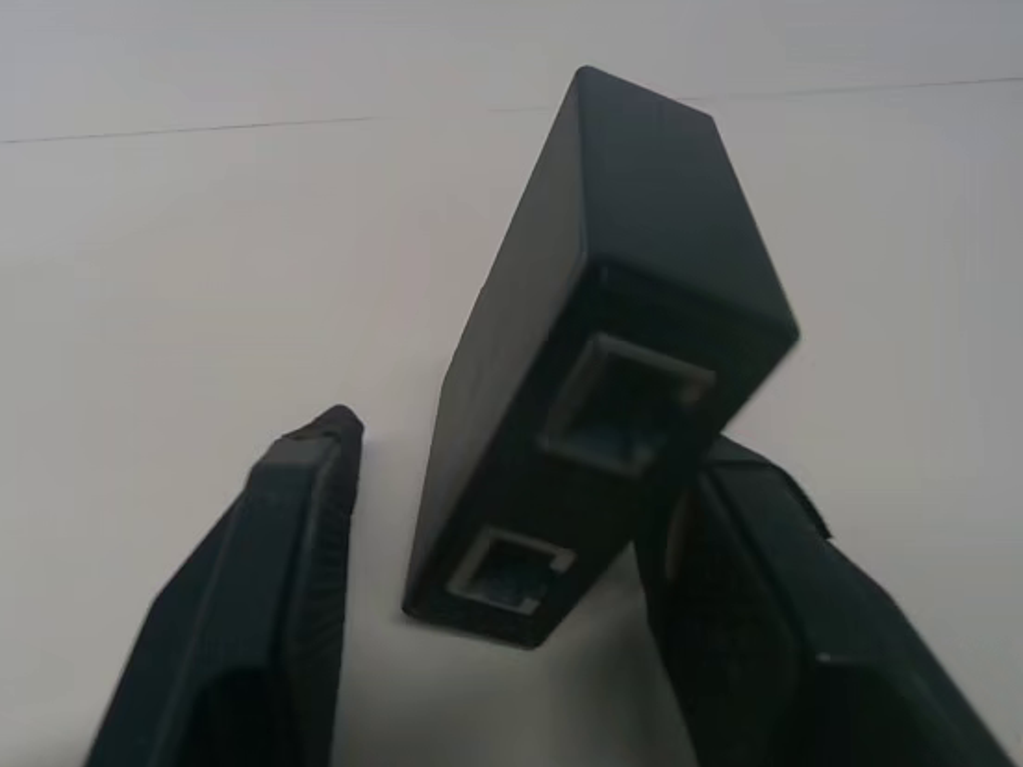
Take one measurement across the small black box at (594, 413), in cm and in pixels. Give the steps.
Actual span ≈ 6.4 cm
Edge pixels: (497, 638), (717, 133)
Span in the image = √((717 − 497)² + (638 − 133)²) = 551 px
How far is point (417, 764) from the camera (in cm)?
8.0
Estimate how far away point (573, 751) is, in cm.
8.2
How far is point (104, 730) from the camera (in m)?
0.06
